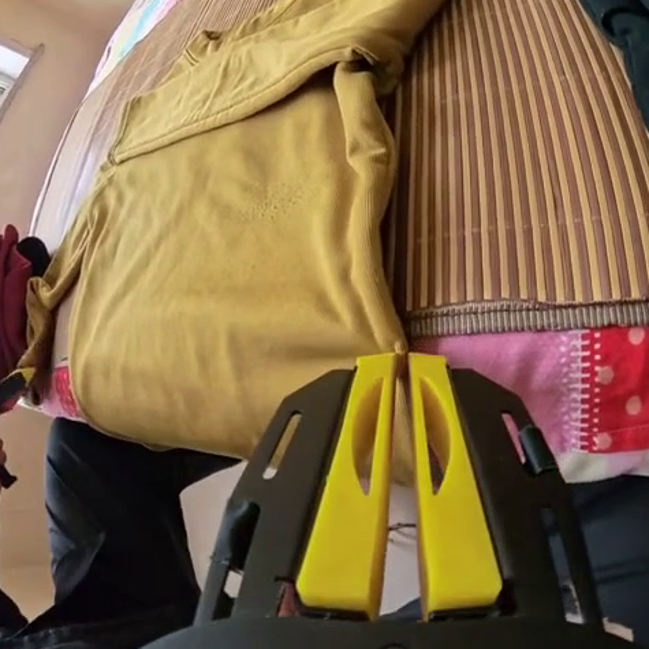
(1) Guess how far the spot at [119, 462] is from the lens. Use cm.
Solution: 73.3 centimetres.
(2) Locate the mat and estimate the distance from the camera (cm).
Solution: [545, 137], 24.2 centimetres
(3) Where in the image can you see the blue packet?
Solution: There isn't a blue packet in this view.
